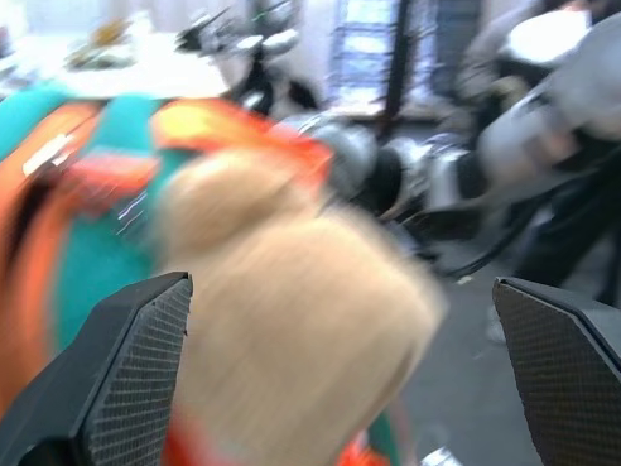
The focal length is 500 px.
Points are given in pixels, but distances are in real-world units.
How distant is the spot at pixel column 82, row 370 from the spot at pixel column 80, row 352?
4 millimeters
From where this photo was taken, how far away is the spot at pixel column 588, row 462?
71 millimeters
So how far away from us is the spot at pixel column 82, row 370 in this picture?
63 millimeters
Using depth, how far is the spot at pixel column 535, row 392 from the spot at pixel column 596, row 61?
298 millimeters
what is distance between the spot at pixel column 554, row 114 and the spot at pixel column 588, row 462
329 millimeters
